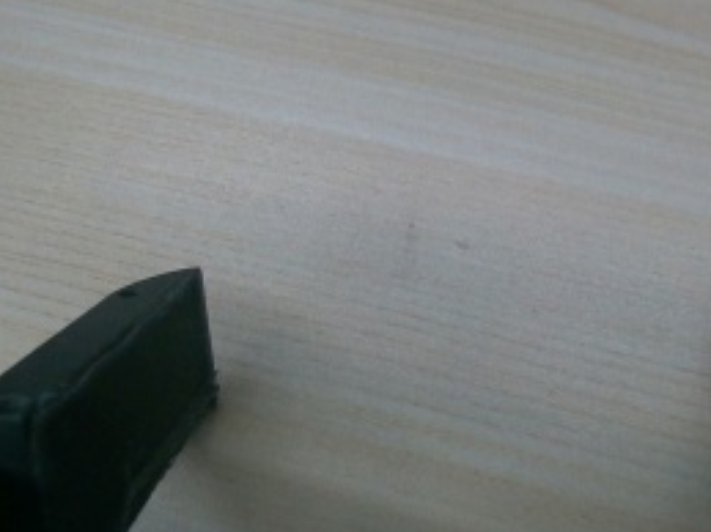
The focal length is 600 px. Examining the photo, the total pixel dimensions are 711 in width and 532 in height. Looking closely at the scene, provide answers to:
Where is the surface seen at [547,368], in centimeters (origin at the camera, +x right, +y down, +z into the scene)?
(3.3, 1.8, 9.8)

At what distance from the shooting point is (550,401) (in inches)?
3.76

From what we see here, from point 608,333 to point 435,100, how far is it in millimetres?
61

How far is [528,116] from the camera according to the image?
4.79 inches

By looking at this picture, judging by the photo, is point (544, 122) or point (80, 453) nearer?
point (80, 453)

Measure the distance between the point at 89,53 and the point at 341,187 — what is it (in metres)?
0.07

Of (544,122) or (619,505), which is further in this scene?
(544,122)

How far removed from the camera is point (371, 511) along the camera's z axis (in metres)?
0.09

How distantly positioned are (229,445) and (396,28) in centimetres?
9.6

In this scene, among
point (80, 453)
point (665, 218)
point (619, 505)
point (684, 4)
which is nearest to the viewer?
point (80, 453)

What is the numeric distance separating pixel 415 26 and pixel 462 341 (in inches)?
3.02

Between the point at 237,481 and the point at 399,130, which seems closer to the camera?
the point at 237,481

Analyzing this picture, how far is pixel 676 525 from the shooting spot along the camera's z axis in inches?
3.35

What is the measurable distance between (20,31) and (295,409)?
0.11 meters

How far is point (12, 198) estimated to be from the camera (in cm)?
12.7

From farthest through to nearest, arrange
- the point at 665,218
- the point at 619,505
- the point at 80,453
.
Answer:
the point at 665,218
the point at 619,505
the point at 80,453

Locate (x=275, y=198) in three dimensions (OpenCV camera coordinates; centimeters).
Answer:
(-1.5, -1.3, 12.0)

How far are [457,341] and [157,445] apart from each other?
50 millimetres

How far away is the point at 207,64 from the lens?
138 millimetres

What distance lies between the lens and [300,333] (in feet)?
0.35

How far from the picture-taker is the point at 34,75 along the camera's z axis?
14.2cm

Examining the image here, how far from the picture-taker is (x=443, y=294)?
0.11m

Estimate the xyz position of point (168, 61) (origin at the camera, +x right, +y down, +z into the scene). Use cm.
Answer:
(-4.1, -4.6, 13.9)
